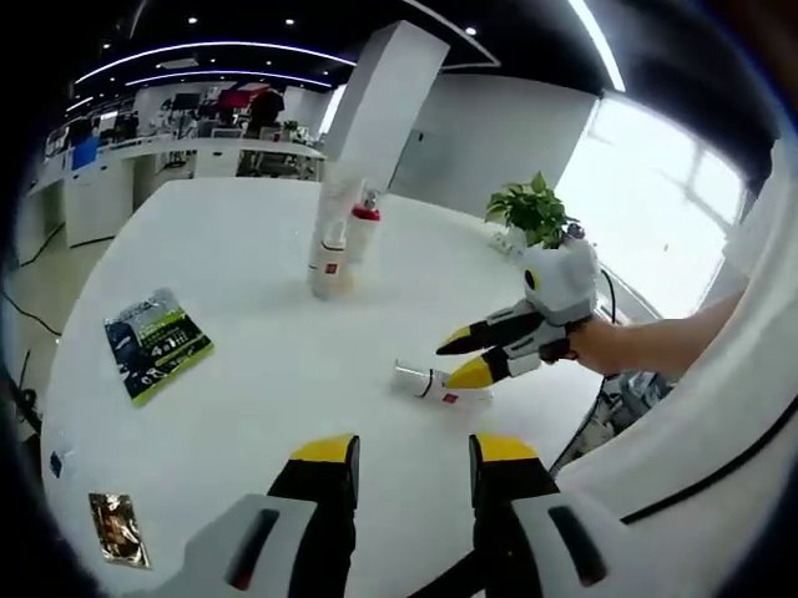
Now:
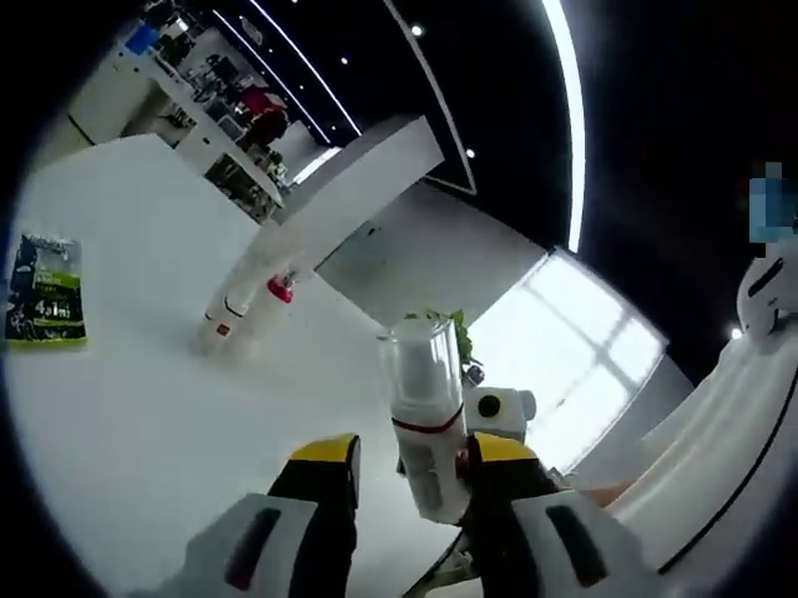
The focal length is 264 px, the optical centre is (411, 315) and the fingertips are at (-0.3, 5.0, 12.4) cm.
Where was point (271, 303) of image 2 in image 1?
[363, 228]
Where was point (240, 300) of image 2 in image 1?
[335, 237]
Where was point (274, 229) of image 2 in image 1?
[333, 167]
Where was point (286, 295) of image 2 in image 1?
[374, 215]
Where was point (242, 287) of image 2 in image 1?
[332, 225]
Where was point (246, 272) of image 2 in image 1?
[329, 212]
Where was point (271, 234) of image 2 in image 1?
[332, 173]
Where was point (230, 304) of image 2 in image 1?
[328, 244]
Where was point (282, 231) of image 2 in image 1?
[340, 166]
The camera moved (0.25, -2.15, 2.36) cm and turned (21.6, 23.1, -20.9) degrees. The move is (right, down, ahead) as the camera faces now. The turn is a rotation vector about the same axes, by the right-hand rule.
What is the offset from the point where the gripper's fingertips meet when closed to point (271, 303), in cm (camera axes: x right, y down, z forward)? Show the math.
In image 1: (363, 228)
Lens distortion: too large to triangulate
Estimated depth ≈ 30.8 cm
Right of the camera ≈ -18.2 cm
Down from the camera ≈ -1.6 cm
From the fingertips = (right, down, depth) − fingertips = (-18.2, -1.6, 30.8) − (-0.3, 5.0, 12.4) = (-17.9, -6.6, 18.4) cm
Between the fingers? no
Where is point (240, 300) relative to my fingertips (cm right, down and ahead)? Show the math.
In image 1: (335, 237)
Lens distortion: too large to triangulate
Estimated depth ≈ 25.8 cm
Right of the camera ≈ -19.8 cm
Down from the camera ≈ -1.7 cm
From the fingertips = (right, down, depth) − fingertips = (-19.8, -1.7, 25.8) − (-0.3, 5.0, 12.4) = (-19.5, -6.7, 13.4) cm
Between the fingers? no
